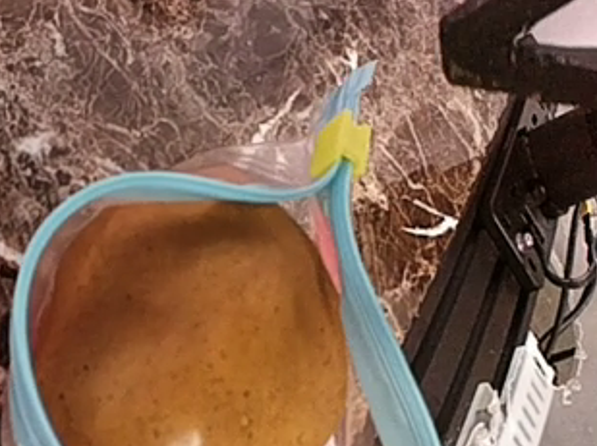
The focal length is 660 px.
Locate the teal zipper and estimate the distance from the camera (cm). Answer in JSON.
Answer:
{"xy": [400, 437], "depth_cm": 11.6}

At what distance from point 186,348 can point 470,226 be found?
1.048 feet

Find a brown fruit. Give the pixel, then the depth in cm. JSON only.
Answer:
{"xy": [182, 379], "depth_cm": 9.0}

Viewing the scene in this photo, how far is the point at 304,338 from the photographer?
0.106 m

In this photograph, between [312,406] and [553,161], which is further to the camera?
[553,161]

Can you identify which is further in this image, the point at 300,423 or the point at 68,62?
the point at 68,62

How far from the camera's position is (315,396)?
106 mm

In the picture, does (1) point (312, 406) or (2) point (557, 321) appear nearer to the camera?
(1) point (312, 406)

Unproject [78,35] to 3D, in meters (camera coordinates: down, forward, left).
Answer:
(-0.073, 0.236, 0.082)

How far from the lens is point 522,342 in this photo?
38.9 cm

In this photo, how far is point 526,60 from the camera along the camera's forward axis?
0.130 meters

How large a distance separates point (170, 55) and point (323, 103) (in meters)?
0.089

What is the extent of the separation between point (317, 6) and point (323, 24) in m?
0.012

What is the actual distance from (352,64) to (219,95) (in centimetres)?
11.0

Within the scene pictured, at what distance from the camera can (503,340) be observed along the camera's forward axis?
1.224ft

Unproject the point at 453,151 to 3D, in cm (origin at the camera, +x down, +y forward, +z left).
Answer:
(-4.4, 40.5, -9.7)

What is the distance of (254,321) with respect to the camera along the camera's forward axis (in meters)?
0.100

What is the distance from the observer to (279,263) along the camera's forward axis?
0.109 m

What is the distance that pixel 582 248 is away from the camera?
497 mm
